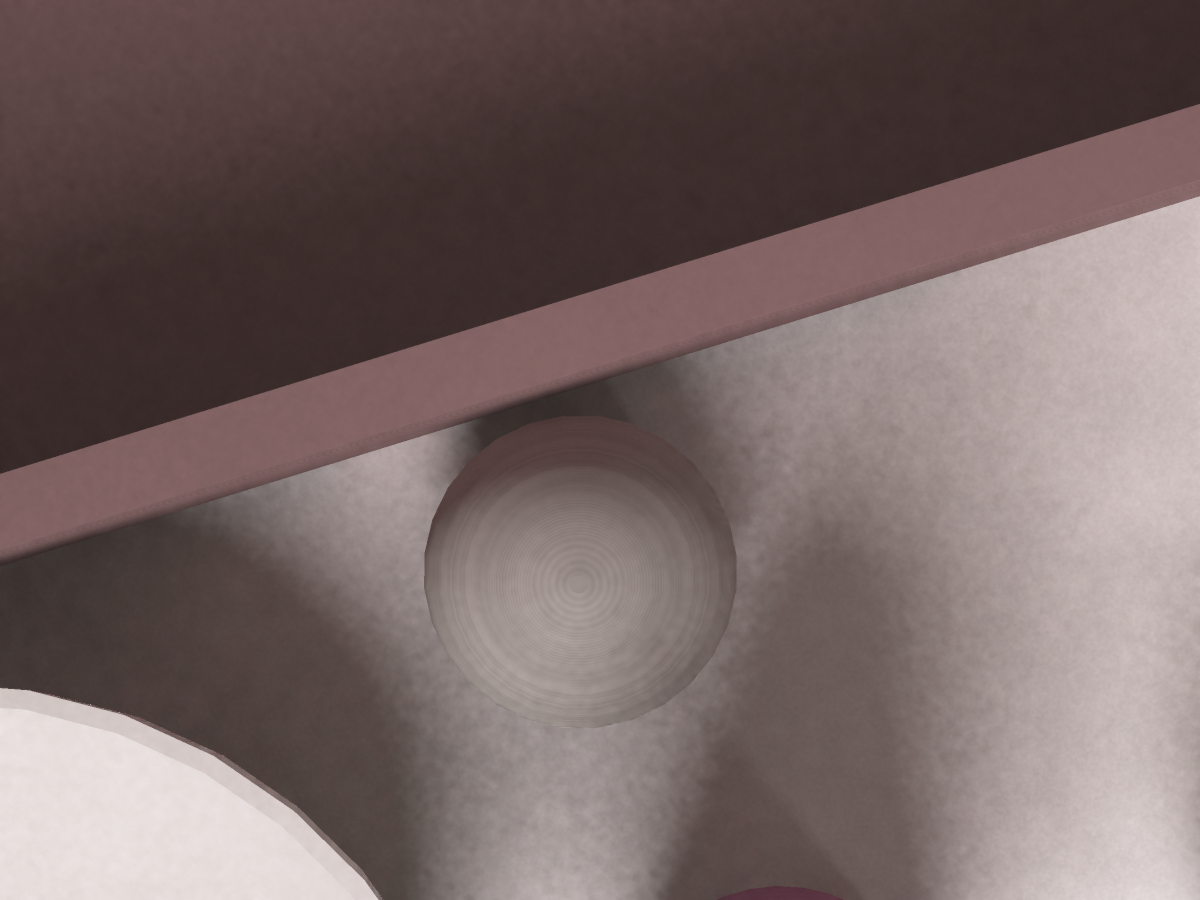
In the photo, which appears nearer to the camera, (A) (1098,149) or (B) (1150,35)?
(A) (1098,149)

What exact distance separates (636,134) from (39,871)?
174 mm

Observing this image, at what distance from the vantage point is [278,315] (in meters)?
0.311

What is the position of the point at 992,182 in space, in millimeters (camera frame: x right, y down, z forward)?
(56, -38, 239)

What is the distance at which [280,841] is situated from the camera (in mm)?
284

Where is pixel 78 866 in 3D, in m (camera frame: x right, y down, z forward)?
(-0.096, 0.076, 0.309)

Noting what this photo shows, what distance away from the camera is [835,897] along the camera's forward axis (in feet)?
1.024

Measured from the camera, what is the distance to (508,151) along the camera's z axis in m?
0.310

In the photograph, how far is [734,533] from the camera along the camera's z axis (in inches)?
12.37

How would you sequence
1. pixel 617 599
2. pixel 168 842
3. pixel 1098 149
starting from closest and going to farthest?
pixel 1098 149, pixel 617 599, pixel 168 842

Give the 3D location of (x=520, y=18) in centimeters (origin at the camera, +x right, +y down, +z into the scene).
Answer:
(-1.5, -7.9, 31.0)

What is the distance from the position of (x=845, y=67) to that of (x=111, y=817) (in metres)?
0.190

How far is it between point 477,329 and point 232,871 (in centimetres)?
12.1

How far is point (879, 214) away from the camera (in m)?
0.239

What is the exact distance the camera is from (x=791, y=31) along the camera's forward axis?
1.018ft

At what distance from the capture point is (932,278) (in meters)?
0.313

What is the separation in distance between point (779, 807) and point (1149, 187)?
13.6 cm

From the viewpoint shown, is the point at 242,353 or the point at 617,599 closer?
the point at 617,599

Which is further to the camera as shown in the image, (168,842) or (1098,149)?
(168,842)

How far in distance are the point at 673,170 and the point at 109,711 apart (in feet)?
0.453

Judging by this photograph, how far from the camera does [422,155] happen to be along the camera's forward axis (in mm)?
310

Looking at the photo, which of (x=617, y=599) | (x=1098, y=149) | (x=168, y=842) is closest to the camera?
(x=1098, y=149)

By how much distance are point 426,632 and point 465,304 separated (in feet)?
0.202
